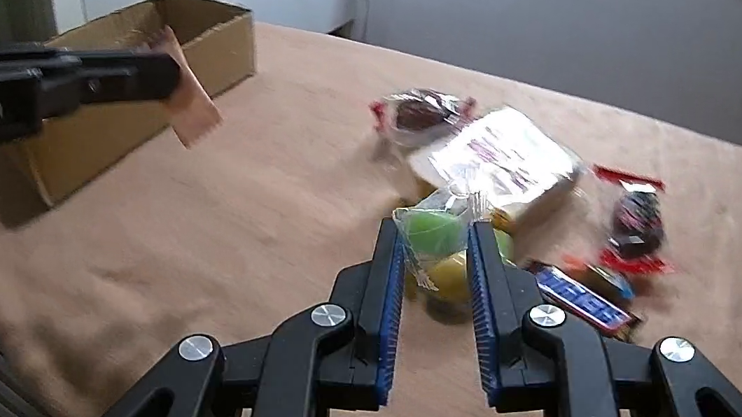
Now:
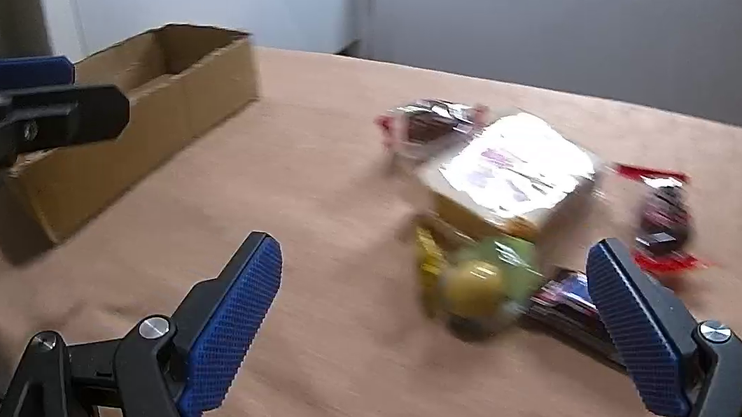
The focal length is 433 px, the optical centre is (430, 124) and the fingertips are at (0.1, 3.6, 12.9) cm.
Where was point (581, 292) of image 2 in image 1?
[552, 285]
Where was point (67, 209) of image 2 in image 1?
[63, 173]
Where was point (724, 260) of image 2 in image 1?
[690, 266]
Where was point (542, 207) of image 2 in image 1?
[520, 201]
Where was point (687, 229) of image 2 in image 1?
[657, 233]
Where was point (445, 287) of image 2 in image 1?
[425, 269]
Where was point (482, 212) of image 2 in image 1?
[465, 202]
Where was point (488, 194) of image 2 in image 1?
[471, 185]
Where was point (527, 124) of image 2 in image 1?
[513, 120]
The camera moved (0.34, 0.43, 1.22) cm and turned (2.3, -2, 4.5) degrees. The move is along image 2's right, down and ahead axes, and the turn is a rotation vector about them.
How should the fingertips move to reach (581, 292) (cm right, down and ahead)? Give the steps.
Match in image 1: (552, 285)
Lens distortion: too large to triangulate
Estimated depth ≈ 18.3 cm
Right of the camera ≈ 7.1 cm
Down from the camera ≈ 7.9 cm
From the fingertips = (right, down, depth) - fingertips = (7.1, 7.9, 18.3) - (0.1, 3.6, 12.9) = (7.0, 4.3, 5.4) cm
Between the fingers? no
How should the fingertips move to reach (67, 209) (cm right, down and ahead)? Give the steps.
Match in image 1: (63, 173)
Lens distortion: too large to triangulate
Estimated depth ≈ 20.8 cm
Right of the camera ≈ -24.2 cm
Down from the camera ≈ 5.7 cm
From the fingertips = (right, down, depth) - fingertips = (-24.2, 5.7, 20.8) - (0.1, 3.6, 12.9) = (-24.3, 2.1, 7.9) cm
Between the fingers? no
